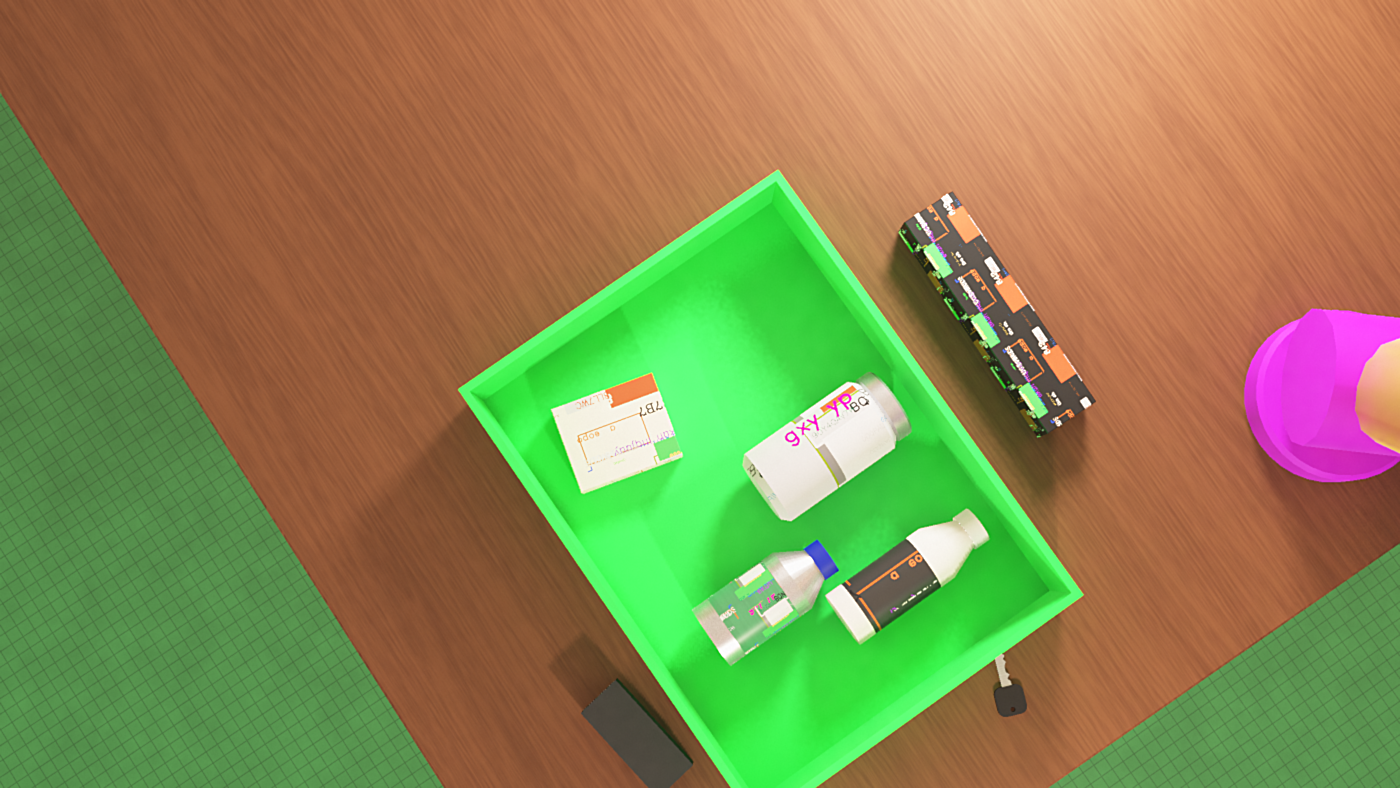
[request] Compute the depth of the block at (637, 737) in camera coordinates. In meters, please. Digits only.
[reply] 1.19
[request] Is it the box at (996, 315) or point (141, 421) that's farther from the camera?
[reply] point (141, 421)
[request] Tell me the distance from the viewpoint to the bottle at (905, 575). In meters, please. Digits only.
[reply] 1.18
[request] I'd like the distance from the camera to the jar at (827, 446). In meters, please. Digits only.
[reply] 1.17
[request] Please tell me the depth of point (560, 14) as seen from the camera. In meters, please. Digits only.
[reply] 1.28
